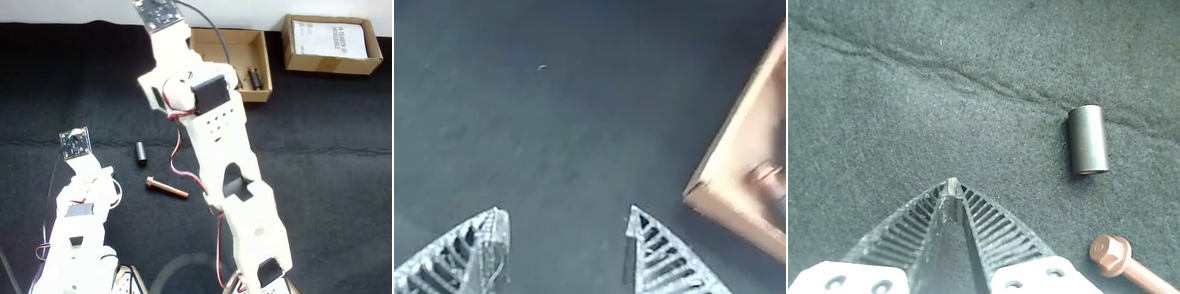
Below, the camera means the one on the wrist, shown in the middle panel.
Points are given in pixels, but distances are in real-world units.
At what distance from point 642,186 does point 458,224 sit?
0.115 meters

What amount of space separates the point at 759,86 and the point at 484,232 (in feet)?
0.780

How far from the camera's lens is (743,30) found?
0.373 meters

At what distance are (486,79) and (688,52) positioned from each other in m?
0.136

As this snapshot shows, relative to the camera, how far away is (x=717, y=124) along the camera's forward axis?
0.351m

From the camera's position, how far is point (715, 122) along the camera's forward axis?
0.351m

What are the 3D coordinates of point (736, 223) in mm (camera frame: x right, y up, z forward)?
(82, -43, 312)

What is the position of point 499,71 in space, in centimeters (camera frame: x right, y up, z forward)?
(-6.0, 5.0, 34.4)

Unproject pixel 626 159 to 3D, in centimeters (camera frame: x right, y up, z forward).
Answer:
(2.2, -0.8, 33.7)

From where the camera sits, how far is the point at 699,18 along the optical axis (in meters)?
0.372

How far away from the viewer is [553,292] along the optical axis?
1.008 feet

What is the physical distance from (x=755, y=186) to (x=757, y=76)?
66mm

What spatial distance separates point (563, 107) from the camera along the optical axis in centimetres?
34.2

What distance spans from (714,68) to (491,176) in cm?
16.4

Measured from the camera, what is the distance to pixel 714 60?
1.195 feet

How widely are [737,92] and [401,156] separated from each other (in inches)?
8.68

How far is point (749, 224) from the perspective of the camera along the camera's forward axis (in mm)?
299

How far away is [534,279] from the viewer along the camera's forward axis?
0.308 metres
